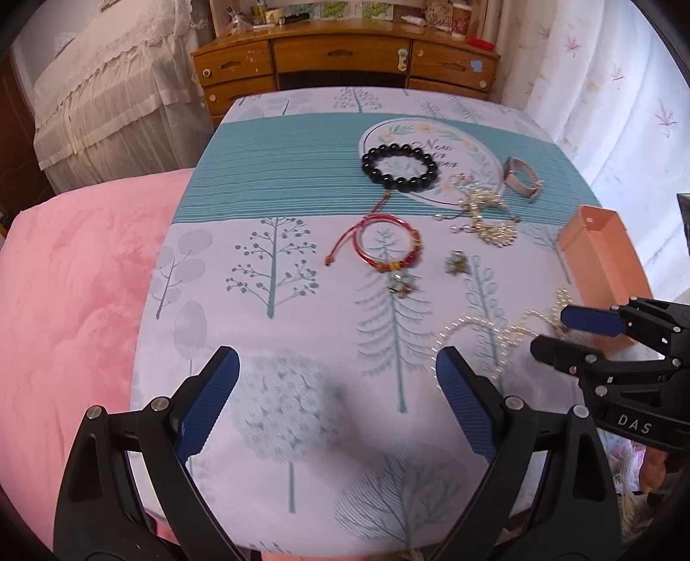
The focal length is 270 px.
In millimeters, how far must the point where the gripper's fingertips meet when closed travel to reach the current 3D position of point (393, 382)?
80

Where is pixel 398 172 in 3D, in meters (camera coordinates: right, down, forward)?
(0.071, -0.117, 0.292)

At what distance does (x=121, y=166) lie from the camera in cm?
96.6

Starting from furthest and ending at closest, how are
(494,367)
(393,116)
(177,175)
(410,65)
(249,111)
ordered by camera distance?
(410,65) → (177,175) → (249,111) → (393,116) → (494,367)

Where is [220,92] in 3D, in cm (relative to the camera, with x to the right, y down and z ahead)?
(-48.6, -73.8, 82.9)

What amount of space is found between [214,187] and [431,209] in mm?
257

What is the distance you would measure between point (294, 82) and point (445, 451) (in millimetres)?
1118

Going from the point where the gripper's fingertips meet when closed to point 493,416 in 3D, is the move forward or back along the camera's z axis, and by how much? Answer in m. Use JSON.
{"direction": "back", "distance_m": 0.068}

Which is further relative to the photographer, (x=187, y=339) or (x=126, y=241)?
(x=126, y=241)

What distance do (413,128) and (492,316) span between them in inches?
11.59

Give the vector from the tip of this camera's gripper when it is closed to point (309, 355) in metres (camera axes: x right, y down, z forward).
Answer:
(-0.021, 0.029, 0.062)

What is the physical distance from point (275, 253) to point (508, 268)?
8.95 inches

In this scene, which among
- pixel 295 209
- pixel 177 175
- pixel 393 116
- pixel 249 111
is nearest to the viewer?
pixel 295 209

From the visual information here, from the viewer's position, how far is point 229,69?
2.431 ft

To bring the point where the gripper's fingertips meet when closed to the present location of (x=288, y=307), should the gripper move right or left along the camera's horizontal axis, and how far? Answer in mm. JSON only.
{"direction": "left", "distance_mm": 40}

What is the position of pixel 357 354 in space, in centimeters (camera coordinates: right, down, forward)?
(1.4, 6.2, 19.3)

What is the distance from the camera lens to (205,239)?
0.251 m

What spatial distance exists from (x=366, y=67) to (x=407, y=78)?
0.158 m

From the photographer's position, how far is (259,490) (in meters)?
0.139

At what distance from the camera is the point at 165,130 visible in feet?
2.798

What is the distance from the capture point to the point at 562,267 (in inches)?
8.75

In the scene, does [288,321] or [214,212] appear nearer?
[288,321]

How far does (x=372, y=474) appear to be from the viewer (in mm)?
146

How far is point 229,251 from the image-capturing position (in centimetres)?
24.2

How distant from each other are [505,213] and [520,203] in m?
0.041

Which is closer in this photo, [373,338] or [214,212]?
[373,338]

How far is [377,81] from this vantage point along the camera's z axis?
799mm
